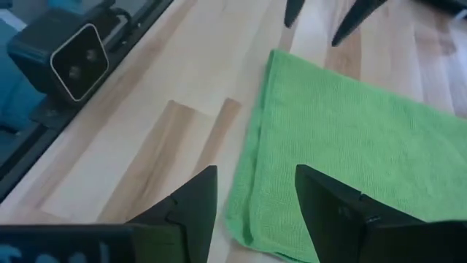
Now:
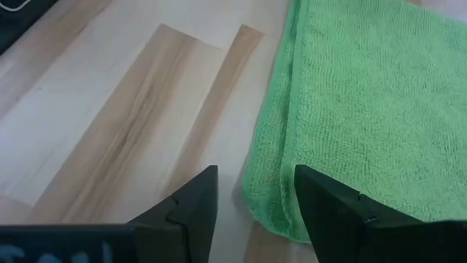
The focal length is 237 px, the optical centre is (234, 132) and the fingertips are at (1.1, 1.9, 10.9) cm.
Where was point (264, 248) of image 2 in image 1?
[238, 258]
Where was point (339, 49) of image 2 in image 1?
[295, 115]
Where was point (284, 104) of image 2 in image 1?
[254, 157]
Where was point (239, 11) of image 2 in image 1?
[225, 87]
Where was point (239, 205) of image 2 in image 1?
[222, 228]
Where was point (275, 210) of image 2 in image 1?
[246, 231]
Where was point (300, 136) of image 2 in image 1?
[264, 180]
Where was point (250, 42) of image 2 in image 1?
[232, 111]
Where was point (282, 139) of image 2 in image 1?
[252, 182]
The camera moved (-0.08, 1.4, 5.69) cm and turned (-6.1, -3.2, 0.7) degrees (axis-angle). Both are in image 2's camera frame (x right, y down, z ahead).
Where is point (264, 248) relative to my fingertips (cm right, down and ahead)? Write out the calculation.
In image 1: (238, 258)
Lens distortion: small
Without the rotation = (238, 258) rotated by (6.1, 3.2, -0.7) degrees = (252, 227)
Parallax in y = 227 - 248 = -21 px
Pixels from centre = 227 - 132 = 95 px
Depth = (focal length * move down - pixels from centre * move ahead) / parallax = (237 * 1.4 - 95 * 5.69) / (-21) = (331.8 - 540.55) / (-21) = -208.75 / (-21) = 9.9 cm
Right of the camera = (x - centre x) * depth / focal length = (264 - 234) * 9.9 / 237 = 1.3 cm
Down from the camera = (y - centre y) * depth / focal length = (248 - 132) * 9.9 / 237 = 4.8 cm
From the fingertips = (right, down, depth) - fingertips = (1.3, 4.8, 9.9) - (1.1, 1.9, 10.9) = (0.2, 2.9, -1.0) cm
Between the fingers? no
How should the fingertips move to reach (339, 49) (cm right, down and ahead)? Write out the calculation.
In image 1: (295, 115)
Lens distortion: small
Without the rotation = (295, 115) rotated by (6.1, 3.2, -0.7) degrees = (310, 88)
Parallax in y = 88 - 49 = 39 px
Pixels from centre = 88 - 132 = -44 px
Depth = (focal length * move down - pixels from centre * move ahead) / parallax = (237 * 1.4 - (-44) * 5.69) / 39 = (331.8 - (-250.36)) / 39 = 582.16 / 39 = 14.9 cm
Right of the camera = (x - centre x) * depth / focal length = (339 - 234) * 14.9 / 237 = 6.6 cm
Down from the camera = (y - centre y) * depth / focal length = (49 - 132) * 14.9 / 237 = -5.2 cm
From the fingertips = (right, down, depth) - fingertips = (6.6, -5.2, 14.9) - (1.1, 1.9, 10.9) = (5.5, -7.1, 4.0) cm
Between the fingers? no
